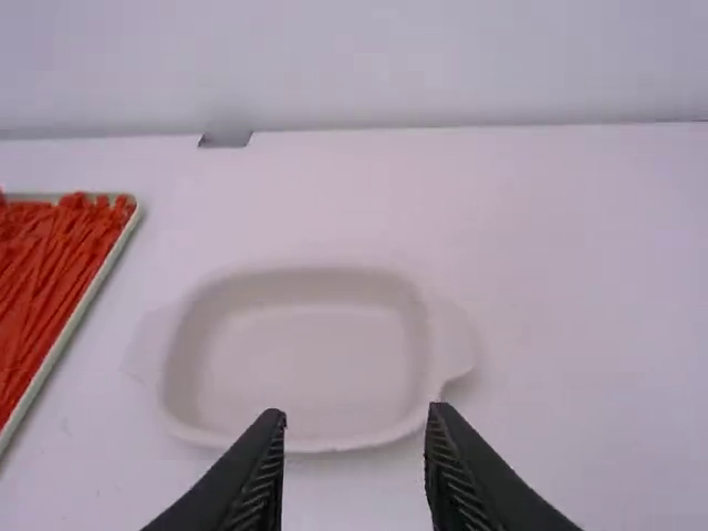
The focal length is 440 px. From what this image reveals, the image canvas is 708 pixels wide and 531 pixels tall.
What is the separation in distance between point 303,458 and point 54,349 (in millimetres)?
222

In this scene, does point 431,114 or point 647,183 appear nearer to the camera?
point 647,183

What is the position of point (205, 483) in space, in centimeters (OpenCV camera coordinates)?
(-2.2, 3.1, 6.3)

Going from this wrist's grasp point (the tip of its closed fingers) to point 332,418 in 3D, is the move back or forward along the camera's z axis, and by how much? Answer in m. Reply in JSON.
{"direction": "forward", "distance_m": 0.203}

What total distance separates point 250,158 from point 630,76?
0.44 m

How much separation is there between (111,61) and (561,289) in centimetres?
55.9

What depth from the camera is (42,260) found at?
0.41 meters

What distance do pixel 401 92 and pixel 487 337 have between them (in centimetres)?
32.6

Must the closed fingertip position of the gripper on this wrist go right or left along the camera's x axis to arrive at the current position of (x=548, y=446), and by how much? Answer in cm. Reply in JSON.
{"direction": "right", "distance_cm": 12.3}

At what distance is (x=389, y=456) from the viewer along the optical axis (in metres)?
0.28

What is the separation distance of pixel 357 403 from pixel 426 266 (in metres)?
0.14

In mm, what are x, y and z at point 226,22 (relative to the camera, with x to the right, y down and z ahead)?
(-142, -273, 474)

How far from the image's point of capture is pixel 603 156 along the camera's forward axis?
46.6cm

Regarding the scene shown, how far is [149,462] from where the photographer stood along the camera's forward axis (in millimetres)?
290

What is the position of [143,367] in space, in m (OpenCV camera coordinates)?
(-0.143, 0.066, 0.291)

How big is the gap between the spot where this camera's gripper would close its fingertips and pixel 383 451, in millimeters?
205

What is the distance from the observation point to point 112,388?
32.9 cm

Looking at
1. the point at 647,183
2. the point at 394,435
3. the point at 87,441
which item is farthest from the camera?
the point at 647,183

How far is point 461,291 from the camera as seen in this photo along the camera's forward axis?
36.3cm

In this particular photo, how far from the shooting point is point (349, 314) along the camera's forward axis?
353 mm

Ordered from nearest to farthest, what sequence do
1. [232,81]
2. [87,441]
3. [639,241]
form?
[87,441], [639,241], [232,81]

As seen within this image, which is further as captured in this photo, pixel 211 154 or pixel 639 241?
pixel 211 154

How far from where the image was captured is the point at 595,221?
0.40 m

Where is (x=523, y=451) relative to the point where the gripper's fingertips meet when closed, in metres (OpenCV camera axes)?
(0.107, 0.081, 0.181)

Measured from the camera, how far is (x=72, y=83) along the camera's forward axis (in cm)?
54.3

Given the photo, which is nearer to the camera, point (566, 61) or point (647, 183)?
point (647, 183)

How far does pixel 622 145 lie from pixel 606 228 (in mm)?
143
